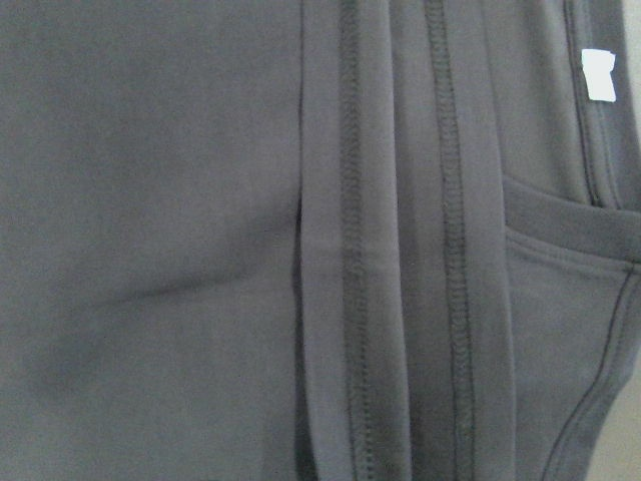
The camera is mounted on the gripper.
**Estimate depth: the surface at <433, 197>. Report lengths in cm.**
16.4 cm.

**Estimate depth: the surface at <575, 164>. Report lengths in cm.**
16.9 cm.

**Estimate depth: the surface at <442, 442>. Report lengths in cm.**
16.0 cm.

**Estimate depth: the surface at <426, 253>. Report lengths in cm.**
16.2 cm.

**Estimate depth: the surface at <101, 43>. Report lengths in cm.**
15.7 cm.

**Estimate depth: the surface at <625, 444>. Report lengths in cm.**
16.6 cm.

